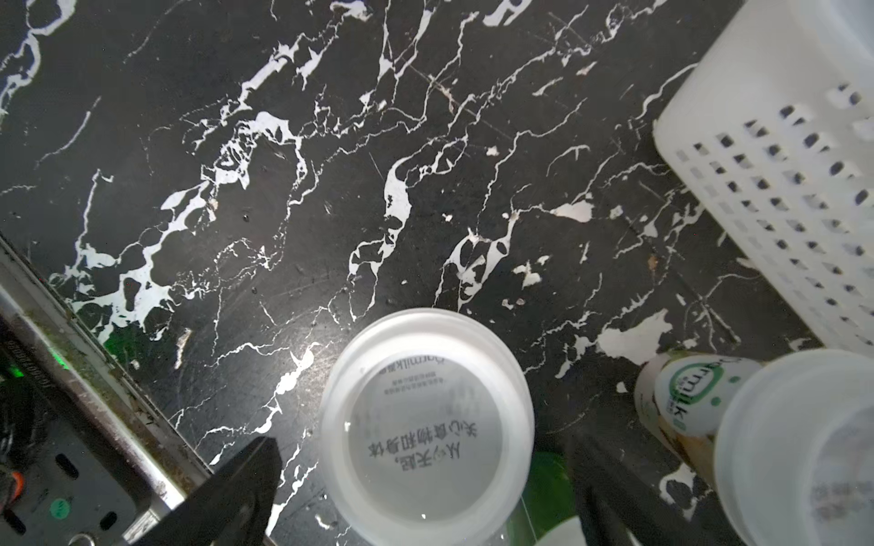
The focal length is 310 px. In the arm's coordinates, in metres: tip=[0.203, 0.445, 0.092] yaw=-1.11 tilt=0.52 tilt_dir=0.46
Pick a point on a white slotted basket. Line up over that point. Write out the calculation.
White slotted basket: pixel (766, 123)
Going straight down, the gripper lands at: (425, 382)
Gap right in the picture ≈ 0.119 m
Gap up in the picture ≈ 0.102 m
Picture right, in the arm's axes = (cos(yaw), sin(yaw)) = (cos(-1.11), sin(-1.11)) = (0.445, -0.896)
Picture up, in the arm's axes = (-sin(yaw), cos(yaw)) = (0.896, 0.445)
Move = gap right × picture right + gap up × picture up = 0.119 × (0.445, -0.896) + 0.102 × (0.896, 0.445) = (0.144, -0.061) m
New position = tip + move = (0.203, 0.445) + (0.144, -0.061) = (0.347, 0.384) m
Length of the move = √(0.144² + (-0.061)²) = 0.156 m
Lined up already (within 0.02 m)? 0.156 ≥ 0.02, so no
